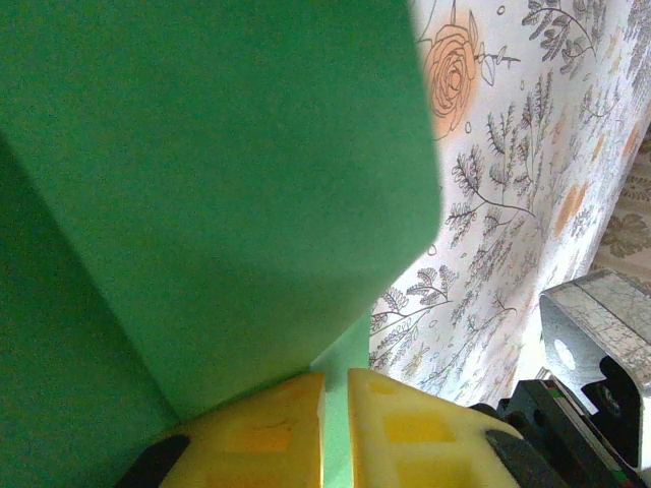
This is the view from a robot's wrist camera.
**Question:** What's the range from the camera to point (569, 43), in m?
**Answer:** 0.152 metres or so.

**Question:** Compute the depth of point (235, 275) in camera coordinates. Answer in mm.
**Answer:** I'd say 64 millimetres.

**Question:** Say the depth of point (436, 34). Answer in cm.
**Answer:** The camera is 8.4 centimetres from point (436, 34).

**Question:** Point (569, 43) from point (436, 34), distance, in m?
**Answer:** roughly 0.103 metres

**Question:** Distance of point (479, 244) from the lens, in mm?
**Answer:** It's about 155 millimetres away.

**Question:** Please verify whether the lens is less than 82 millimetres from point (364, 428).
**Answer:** Yep

